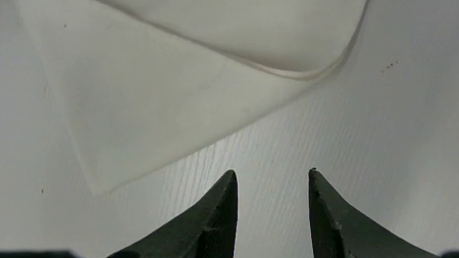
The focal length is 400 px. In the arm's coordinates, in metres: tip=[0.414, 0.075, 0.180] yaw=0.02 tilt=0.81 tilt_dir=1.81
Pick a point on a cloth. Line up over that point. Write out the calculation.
Cloth: at (184, 2)
Where the gripper would land: (323, 130)
Error right in the picture ≈ -0.115 m
Error up in the picture ≈ 0.104 m
Picture right, in the arm's axes = (cos(yaw), sin(yaw)) = (cos(0.02), sin(0.02)) = (1.000, 0.020)
Picture up, in the arm's axes = (-sin(yaw), cos(yaw)) = (-0.020, 1.000)
Move = error right × picture right + error up × picture up = -0.115 × (1.000, 0.020) + 0.104 × (-0.020, 1.000) = (-0.117, 0.102) m
New position = tip + move = (0.414, 0.075) + (-0.117, 0.102) = (0.297, 0.177) m
Distance to move = √((-0.117)² + 0.102²) = 0.155 m
Already lined up (within 0.02 m)? 0.155 ≥ 0.02, so no
